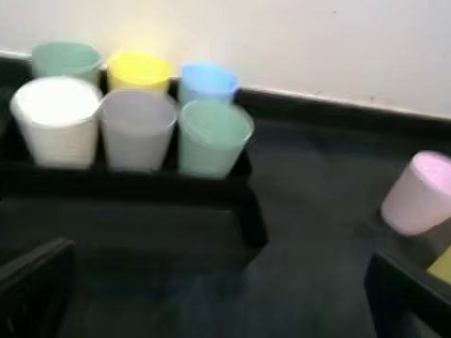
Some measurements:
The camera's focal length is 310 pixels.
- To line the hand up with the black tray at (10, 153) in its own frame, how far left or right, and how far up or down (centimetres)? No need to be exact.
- left: 21 centimetres; down: 5 centimetres
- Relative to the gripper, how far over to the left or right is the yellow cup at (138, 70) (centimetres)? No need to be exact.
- left: 10 centimetres
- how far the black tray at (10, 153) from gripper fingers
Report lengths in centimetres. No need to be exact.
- 29 centimetres
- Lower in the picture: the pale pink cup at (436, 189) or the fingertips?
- the fingertips
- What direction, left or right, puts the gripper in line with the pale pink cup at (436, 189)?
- right
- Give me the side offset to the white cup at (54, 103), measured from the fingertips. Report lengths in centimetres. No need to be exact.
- left: 15 centimetres
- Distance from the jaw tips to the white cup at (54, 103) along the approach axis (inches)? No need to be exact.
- 8 inches
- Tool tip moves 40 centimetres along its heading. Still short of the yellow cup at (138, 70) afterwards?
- no
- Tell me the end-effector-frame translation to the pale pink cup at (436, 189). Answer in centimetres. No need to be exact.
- right: 23 centimetres; down: 9 centimetres; forward: 23 centimetres
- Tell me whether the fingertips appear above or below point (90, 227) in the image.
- below
